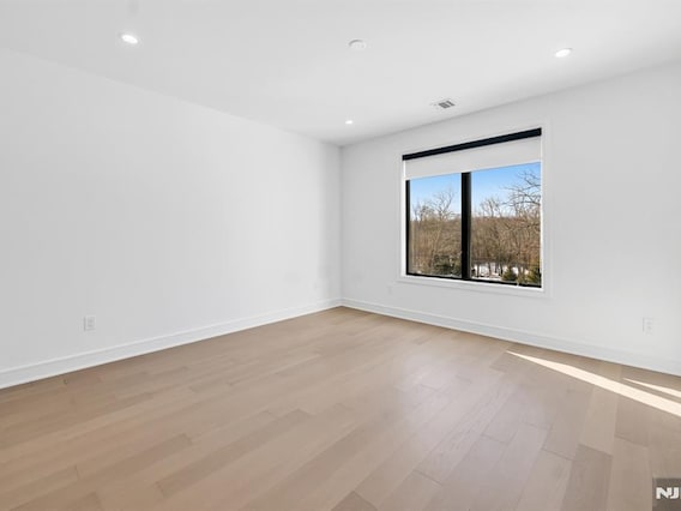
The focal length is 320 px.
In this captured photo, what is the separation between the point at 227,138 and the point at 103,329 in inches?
96.2

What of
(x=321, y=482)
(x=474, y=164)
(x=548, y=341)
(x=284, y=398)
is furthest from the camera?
(x=474, y=164)

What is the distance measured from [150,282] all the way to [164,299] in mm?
236

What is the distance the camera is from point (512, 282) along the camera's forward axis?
12.5 ft

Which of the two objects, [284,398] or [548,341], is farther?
[548,341]

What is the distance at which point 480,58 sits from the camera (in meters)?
2.69

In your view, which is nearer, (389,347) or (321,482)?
(321,482)

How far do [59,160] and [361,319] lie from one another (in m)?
3.69

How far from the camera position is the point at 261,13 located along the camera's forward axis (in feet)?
7.13

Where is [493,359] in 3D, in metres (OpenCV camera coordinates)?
(1.47, 0.99, 3.08)

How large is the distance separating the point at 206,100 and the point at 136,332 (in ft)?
8.40

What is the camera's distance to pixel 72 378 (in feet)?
9.07

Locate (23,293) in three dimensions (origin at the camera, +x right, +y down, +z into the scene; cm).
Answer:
(-259, 31, 269)

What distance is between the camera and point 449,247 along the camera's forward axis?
4.40m

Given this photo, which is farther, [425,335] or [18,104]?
[425,335]

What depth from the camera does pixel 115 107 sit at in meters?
3.13

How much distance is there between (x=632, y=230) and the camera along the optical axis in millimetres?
2888

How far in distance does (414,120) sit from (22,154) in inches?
155

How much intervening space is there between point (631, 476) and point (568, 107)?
10.4ft

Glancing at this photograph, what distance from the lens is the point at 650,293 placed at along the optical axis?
9.28 feet

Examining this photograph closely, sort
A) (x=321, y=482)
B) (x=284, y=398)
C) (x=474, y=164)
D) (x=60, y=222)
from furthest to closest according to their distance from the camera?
(x=474, y=164)
(x=60, y=222)
(x=284, y=398)
(x=321, y=482)

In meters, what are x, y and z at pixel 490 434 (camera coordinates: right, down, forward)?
(0.89, 1.06, 1.90)

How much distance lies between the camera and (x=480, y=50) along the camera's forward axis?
2584 millimetres
